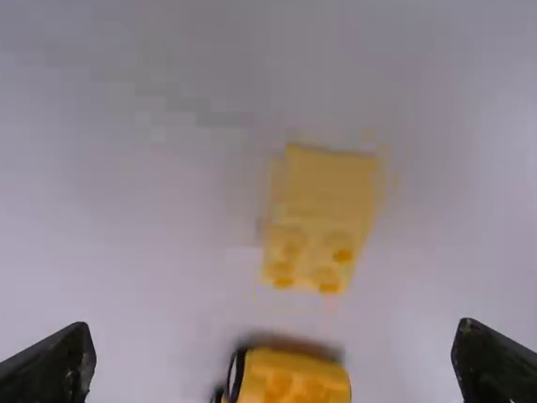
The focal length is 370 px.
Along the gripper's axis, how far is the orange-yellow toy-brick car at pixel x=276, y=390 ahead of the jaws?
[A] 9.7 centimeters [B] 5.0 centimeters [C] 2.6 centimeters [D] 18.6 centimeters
B
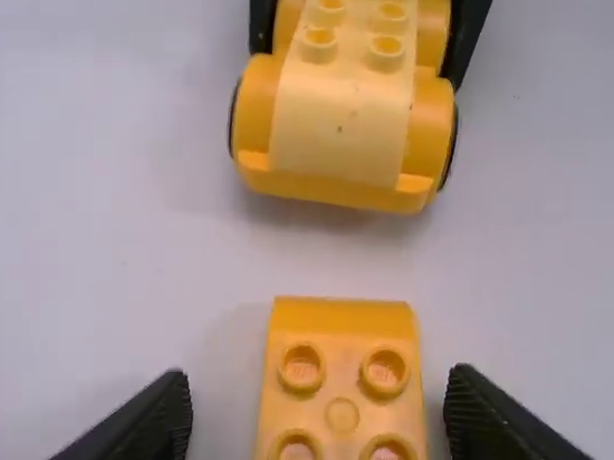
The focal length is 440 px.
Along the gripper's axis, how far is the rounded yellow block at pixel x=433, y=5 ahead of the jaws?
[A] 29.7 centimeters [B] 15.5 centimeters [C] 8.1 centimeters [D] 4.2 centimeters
C
